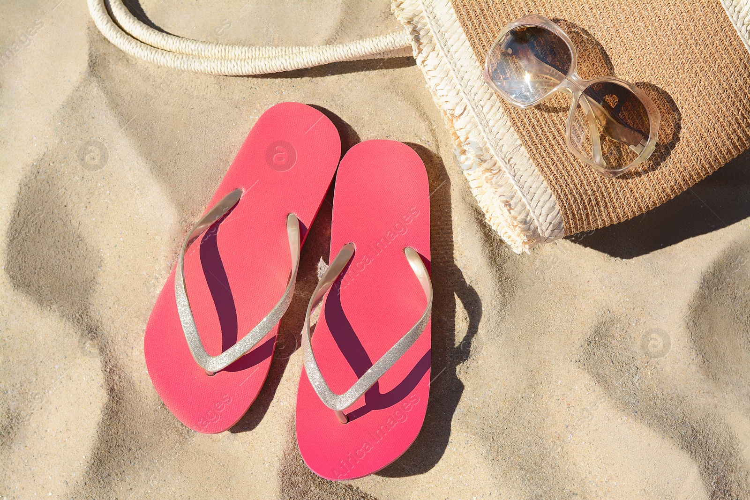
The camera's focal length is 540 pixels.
* **the tinted sunglass lens near [610, 125] - width (cm):** 6
* **object length the sunglasses (cm):** 13
* **true distance the sunglasses near [596, 101] to the tinted sunglass lens near [610, 125] (cm):** 2
* **the pink flip flop near [368, 317] grip opening (cm):** 10
